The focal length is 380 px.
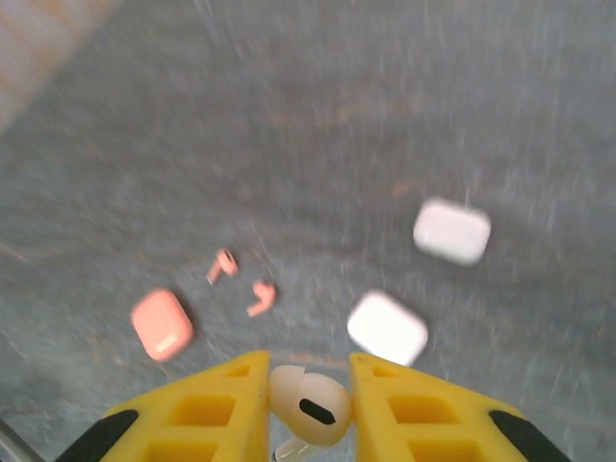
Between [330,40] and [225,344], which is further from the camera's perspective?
[330,40]

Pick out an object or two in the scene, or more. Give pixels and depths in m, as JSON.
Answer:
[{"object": "shut coral case", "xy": [160, 322], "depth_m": 0.333}]

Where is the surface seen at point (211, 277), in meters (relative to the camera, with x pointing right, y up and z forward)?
(-0.095, -0.047, 0.357)

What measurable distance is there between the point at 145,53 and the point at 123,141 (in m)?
0.154

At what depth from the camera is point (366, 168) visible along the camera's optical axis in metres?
0.376

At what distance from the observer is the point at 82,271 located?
1.300ft

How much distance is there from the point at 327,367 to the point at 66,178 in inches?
15.32

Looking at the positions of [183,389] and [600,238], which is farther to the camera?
[600,238]

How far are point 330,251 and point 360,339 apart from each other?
0.283ft

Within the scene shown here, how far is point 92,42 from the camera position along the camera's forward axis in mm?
564

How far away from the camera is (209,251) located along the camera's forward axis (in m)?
0.374

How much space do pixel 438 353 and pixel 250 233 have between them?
7.93 inches

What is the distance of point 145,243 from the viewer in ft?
1.292

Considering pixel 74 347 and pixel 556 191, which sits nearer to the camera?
pixel 556 191

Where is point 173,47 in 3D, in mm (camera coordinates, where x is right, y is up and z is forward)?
(-192, 250, 518)

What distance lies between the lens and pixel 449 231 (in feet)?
1.027

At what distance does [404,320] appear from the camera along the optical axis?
0.959ft

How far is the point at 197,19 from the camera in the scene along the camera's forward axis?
1.747 feet
